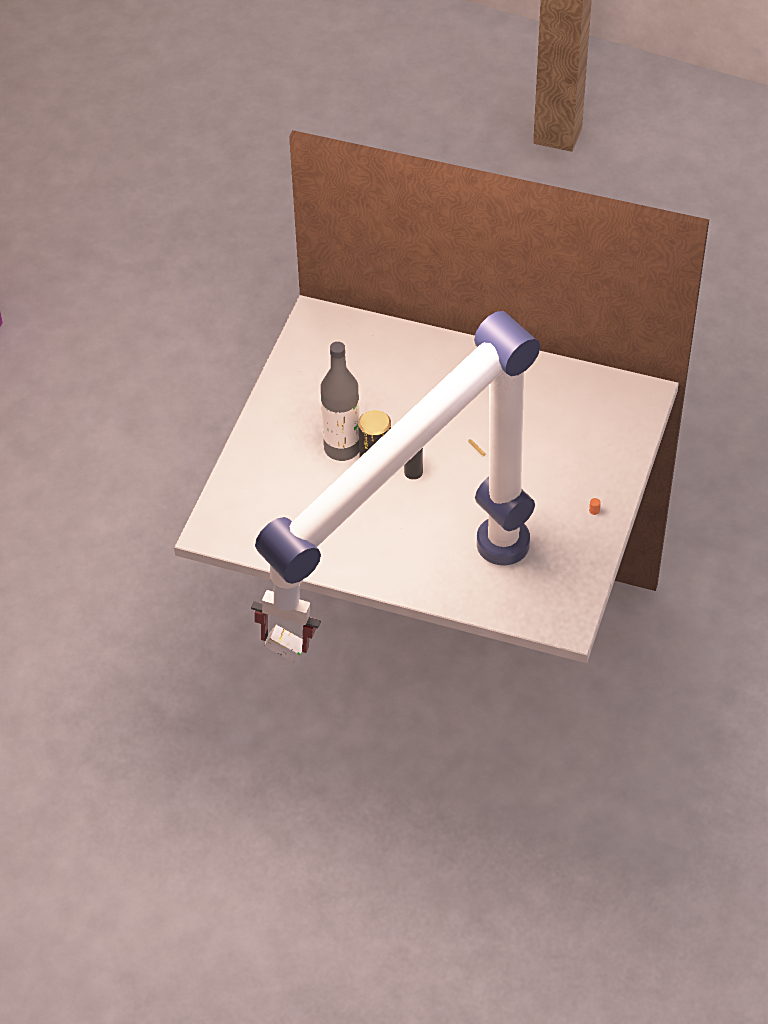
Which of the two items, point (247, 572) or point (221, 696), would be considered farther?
point (221, 696)

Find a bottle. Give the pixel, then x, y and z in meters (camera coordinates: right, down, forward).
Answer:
(340, 407), at (-0.087, -0.208, 4.239)

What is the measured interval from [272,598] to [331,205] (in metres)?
1.017

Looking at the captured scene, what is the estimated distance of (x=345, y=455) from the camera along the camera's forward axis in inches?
171.52

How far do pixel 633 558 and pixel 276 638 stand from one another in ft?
4.525

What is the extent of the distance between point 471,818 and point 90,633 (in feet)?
3.367

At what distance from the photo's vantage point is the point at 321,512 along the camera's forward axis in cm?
369.6

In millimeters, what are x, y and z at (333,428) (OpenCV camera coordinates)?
(-102, -168, 4293)

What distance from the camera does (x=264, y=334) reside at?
5.649 m

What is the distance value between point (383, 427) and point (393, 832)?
0.982 meters

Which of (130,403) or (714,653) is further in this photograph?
(130,403)

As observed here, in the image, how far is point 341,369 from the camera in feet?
13.738

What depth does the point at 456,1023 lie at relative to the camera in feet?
14.504

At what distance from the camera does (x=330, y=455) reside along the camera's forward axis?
14.331 ft

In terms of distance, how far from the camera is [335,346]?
415.8 cm

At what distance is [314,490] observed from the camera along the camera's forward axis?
4322 millimetres

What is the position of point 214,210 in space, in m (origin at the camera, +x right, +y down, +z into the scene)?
(-0.473, -0.841, 5.948)

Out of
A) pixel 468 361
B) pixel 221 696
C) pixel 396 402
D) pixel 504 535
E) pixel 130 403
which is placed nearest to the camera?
pixel 468 361
